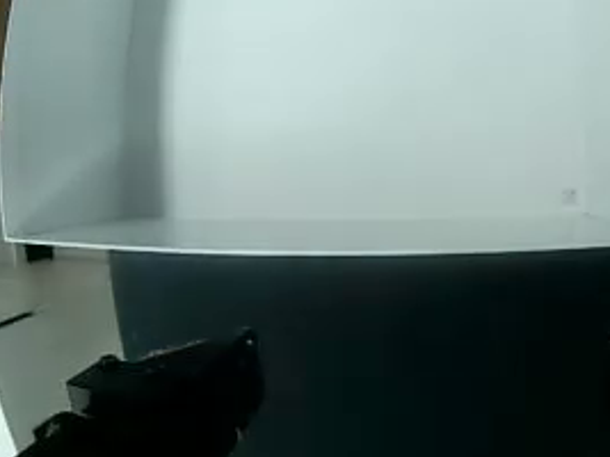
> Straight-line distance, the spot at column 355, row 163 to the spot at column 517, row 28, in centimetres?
15.5 cm
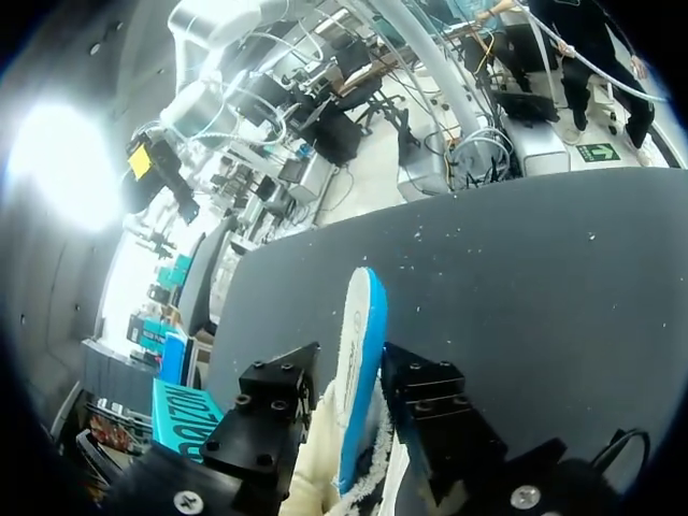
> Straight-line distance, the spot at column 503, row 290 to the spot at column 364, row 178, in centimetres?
171.3 cm
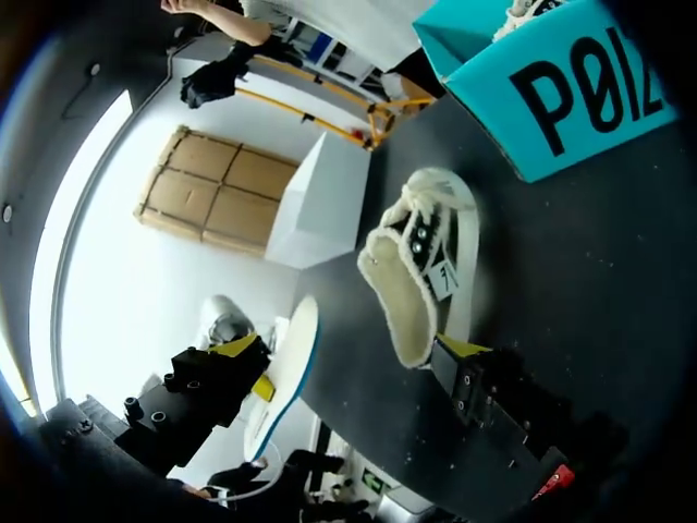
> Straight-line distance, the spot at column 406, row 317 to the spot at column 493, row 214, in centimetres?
15.9 cm
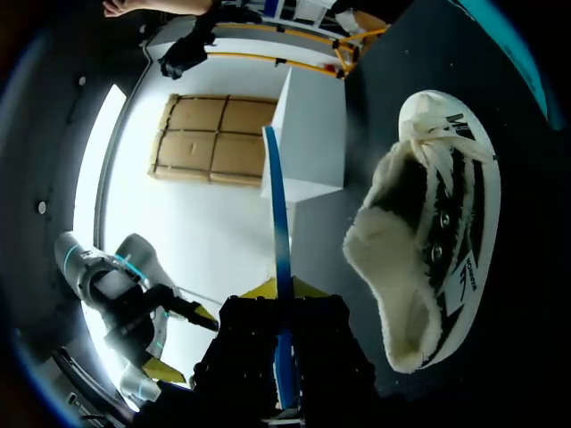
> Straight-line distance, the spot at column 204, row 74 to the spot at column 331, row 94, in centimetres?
187.1 cm
